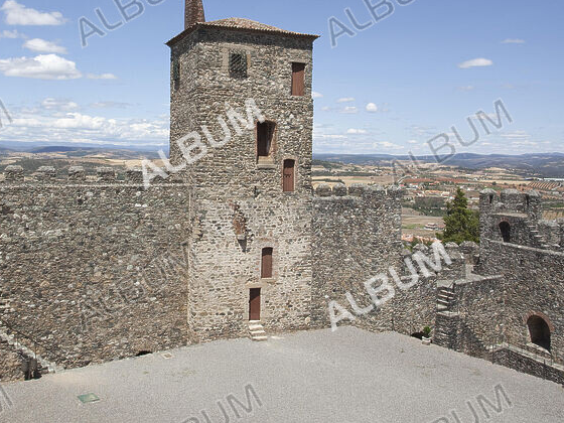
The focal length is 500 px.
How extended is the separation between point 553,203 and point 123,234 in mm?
71451

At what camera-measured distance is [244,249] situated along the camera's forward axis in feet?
51.1

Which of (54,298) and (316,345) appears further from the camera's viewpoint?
(316,345)

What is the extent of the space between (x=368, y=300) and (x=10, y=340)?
1135 cm

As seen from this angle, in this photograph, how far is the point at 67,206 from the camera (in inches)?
502

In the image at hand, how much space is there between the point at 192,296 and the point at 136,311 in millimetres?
1774

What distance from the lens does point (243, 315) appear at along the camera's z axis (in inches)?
623

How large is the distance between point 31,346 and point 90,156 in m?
30.0

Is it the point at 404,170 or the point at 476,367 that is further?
the point at 404,170

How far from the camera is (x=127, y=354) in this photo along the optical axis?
46.4 ft

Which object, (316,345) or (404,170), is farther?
(404,170)

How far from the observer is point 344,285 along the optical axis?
58.4 ft

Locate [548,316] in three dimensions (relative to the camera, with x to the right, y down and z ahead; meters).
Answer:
(8.06, 3.17, 17.53)

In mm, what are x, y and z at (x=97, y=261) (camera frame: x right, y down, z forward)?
(-5064, 1367, 13307)

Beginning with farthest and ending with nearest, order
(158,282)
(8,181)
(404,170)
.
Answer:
1. (404,170)
2. (158,282)
3. (8,181)

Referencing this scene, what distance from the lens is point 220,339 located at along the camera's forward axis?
1552 centimetres

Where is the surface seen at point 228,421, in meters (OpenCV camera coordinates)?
(-1.20, 4.37, 10.92)

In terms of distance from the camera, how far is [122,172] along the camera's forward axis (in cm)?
1394

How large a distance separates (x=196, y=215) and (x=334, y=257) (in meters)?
5.18

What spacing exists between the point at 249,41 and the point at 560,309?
491 inches

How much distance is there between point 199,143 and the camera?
14706 mm

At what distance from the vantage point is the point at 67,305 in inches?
506

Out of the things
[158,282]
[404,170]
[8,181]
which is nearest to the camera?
[8,181]
